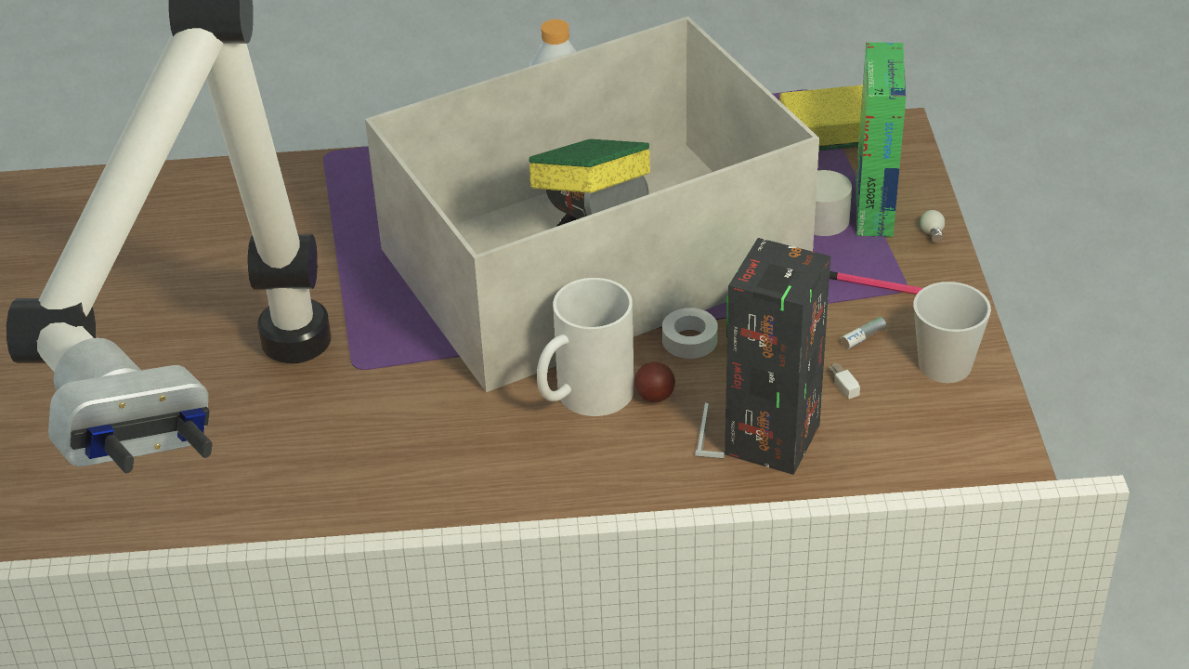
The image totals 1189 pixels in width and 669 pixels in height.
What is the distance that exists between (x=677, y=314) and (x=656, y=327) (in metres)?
0.028

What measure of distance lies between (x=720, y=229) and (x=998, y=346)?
11.90 inches

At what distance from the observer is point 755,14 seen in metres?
3.629

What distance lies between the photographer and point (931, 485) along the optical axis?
1.846 meters

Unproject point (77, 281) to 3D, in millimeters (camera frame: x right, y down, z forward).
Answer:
(-426, -44, 1634)

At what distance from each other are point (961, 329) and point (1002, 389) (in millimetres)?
90

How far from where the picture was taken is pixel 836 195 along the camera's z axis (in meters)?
2.104

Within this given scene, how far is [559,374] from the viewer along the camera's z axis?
1923mm

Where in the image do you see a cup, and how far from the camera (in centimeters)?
[949,329], 189.4 centimeters

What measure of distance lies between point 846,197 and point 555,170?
1.157ft

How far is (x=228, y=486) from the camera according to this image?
6.138 feet

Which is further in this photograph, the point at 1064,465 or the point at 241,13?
the point at 1064,465

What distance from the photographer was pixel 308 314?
198.6 cm

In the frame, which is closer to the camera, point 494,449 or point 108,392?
point 108,392

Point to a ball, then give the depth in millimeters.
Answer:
[654,382], 1914 millimeters

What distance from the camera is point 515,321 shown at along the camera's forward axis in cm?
191.8

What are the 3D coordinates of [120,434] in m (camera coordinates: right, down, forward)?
(-0.366, 0.077, 1.529)

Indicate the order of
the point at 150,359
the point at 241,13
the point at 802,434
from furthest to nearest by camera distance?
the point at 150,359 → the point at 802,434 → the point at 241,13

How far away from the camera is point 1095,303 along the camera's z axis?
2.998m
